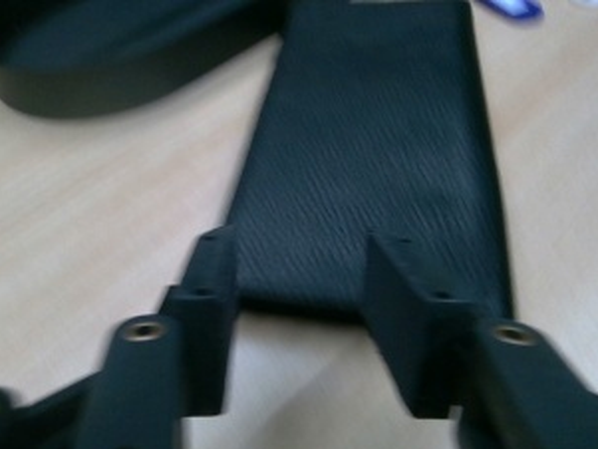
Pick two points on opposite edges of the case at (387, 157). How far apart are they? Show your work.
Actual size: about 9.9 cm
Opposite edges: (245, 163), (491, 153)
Size in pixels = sqrt((491 - 245)^2 + (163 - 153)^2) = 246 px
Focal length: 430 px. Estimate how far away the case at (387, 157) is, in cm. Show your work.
Depth = focal length * actual size / size in pixels = 430 * 9.9 / 246 = 17.3 cm
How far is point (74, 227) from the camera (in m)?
0.182
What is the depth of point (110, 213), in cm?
18.4
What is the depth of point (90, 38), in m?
0.271
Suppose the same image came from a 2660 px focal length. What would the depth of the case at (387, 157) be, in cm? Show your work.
Depth = focal length * actual size / size in pixels = 2660 * 9.9 / 246 = 107.0 cm
